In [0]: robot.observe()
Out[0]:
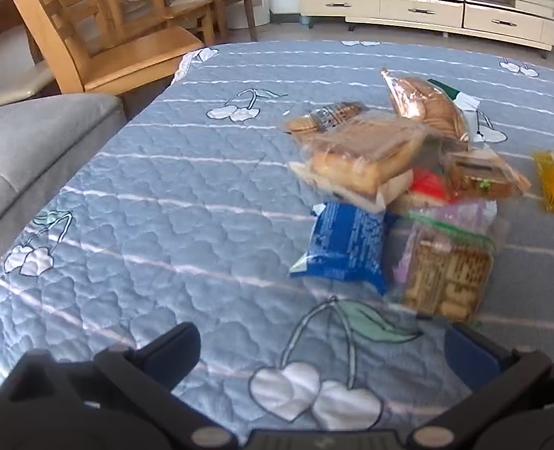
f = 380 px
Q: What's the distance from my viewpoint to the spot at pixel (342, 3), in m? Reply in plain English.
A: Looks like 2.206 meters.
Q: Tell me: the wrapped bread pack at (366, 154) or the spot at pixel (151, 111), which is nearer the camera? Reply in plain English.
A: The wrapped bread pack at (366, 154) is nearer.
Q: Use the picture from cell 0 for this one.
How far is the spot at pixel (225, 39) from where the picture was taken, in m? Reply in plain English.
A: 1.944 meters from the camera.
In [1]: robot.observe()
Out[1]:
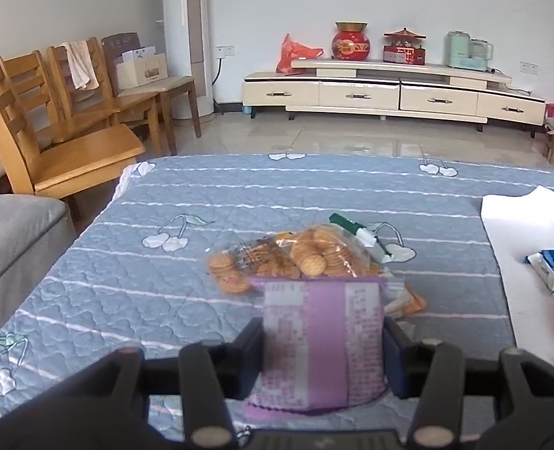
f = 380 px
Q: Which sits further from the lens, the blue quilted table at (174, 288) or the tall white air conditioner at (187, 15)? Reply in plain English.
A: The tall white air conditioner lies farther out.
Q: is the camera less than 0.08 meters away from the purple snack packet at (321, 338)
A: No
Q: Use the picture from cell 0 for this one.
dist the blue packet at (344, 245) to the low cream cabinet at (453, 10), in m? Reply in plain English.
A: Just about 2.416 meters.
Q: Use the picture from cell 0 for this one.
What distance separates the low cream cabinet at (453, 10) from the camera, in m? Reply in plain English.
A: The low cream cabinet at (453, 10) sits about 1.928 meters away.
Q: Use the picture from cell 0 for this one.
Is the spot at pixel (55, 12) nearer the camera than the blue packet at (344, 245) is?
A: No
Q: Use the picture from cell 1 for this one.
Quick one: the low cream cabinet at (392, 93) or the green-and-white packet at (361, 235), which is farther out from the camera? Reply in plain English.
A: Probably the low cream cabinet.
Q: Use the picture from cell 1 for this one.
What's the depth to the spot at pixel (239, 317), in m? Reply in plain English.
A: It's 0.336 meters away.
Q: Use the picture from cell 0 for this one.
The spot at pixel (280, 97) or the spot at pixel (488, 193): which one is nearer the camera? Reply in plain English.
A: Going with the spot at pixel (488, 193).
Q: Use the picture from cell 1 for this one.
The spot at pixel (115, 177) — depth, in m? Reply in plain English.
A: I'd estimate 0.969 meters.
